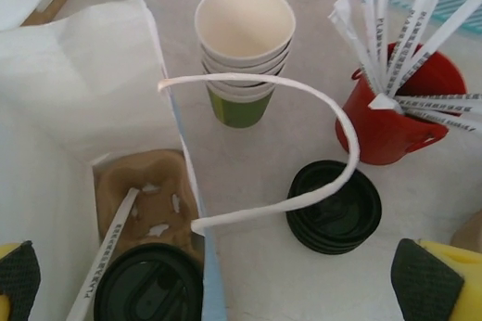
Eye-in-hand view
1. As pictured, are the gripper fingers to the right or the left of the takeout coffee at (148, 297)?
right
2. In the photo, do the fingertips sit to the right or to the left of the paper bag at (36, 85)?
right
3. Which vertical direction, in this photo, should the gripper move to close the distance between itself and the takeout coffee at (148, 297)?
down
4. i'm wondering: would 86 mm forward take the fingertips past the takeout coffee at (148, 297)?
Nope
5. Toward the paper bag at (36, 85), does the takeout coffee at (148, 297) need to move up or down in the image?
up
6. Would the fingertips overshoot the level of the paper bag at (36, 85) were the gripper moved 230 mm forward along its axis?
Yep
